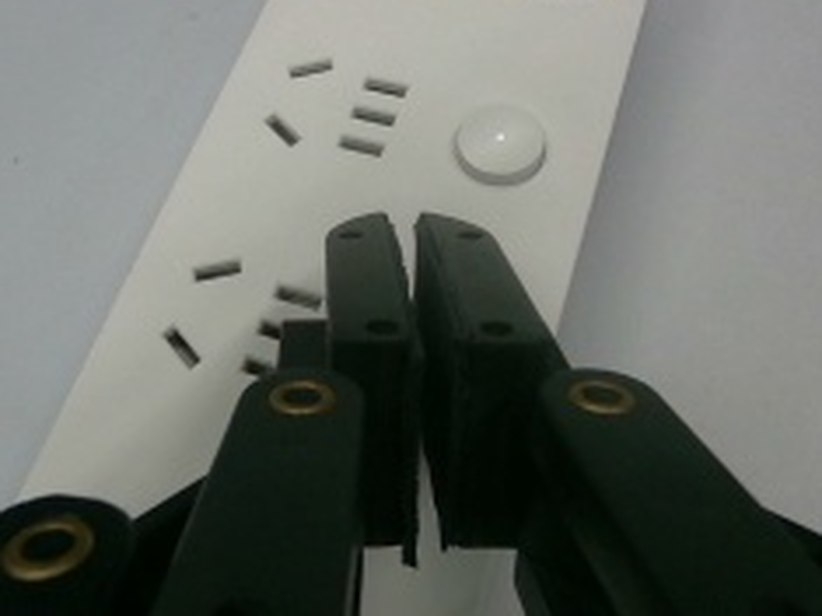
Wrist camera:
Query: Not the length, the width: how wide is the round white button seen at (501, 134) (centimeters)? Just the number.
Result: 1.4
